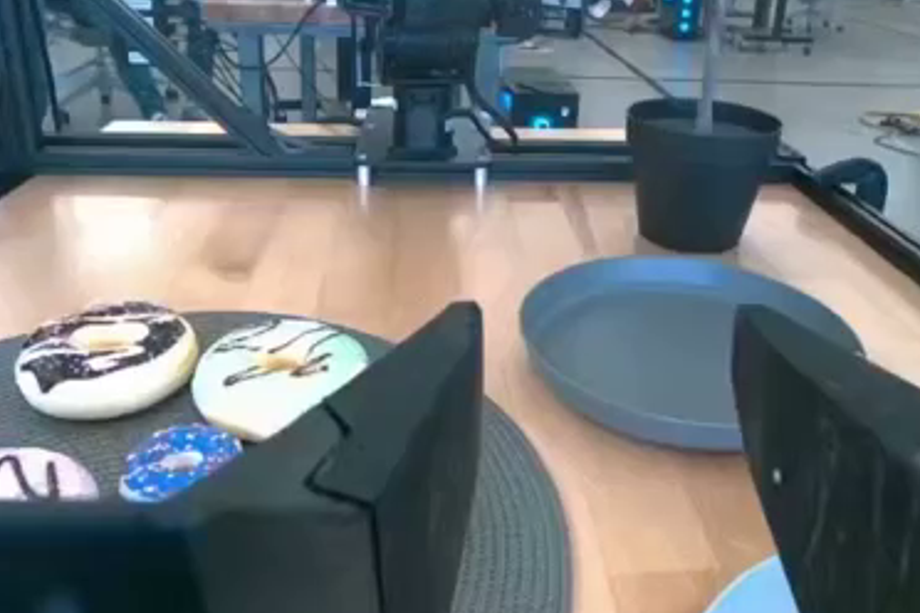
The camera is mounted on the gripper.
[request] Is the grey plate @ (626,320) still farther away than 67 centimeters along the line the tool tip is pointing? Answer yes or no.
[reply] No.
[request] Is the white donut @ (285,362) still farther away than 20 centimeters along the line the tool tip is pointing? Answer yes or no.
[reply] Yes.
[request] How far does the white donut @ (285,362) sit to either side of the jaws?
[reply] 12.9 centimeters left.
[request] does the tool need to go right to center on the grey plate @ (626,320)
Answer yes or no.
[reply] Yes.
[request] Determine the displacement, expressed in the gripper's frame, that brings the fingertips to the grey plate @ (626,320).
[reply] 5.0 centimeters right, then 17.6 centimeters down, then 35.3 centimeters forward.
